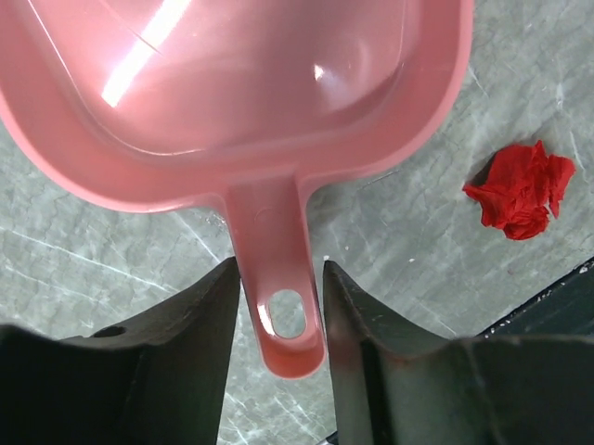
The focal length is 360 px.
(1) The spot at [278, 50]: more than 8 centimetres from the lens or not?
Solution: yes
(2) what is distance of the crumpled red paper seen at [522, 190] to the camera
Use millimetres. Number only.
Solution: 145
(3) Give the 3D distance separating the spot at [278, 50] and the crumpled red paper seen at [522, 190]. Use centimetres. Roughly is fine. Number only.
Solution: 11
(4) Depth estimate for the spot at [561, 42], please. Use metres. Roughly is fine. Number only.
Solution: 0.13
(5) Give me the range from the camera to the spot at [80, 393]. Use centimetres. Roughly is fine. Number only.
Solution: 5
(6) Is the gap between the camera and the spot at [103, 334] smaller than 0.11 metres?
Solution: yes
